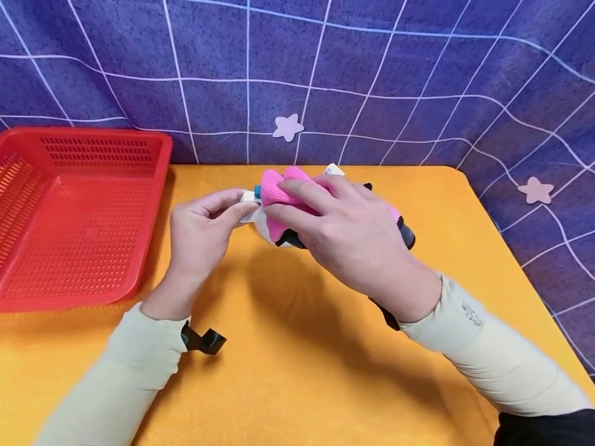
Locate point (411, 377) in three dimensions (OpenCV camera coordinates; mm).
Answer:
(166, 251, 425)

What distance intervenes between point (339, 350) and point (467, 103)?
22.90 inches

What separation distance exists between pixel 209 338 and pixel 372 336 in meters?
0.245

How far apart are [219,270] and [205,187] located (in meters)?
0.205

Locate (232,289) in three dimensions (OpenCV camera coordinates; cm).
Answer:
(-10.5, 12.0, 48.2)

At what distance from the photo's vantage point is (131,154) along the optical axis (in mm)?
572

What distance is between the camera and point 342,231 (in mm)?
237

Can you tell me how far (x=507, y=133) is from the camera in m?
0.573

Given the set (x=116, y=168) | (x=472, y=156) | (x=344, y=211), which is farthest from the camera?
(x=472, y=156)

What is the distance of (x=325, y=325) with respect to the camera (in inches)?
18.19

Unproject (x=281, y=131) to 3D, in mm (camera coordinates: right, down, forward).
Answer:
(-31, -201, 586)

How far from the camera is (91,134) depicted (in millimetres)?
543

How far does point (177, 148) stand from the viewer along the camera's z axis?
58.7 centimetres

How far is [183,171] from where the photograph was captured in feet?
2.078

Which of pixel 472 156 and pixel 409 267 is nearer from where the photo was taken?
pixel 409 267

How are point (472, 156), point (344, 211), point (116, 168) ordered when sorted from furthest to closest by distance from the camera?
point (472, 156) > point (116, 168) > point (344, 211)

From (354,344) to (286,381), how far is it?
0.379 ft

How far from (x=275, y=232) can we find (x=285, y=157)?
1.270ft

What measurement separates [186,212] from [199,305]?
0.206 meters

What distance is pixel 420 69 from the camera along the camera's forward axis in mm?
490

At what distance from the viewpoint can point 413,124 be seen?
58.6 cm

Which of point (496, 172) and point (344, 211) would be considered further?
point (496, 172)
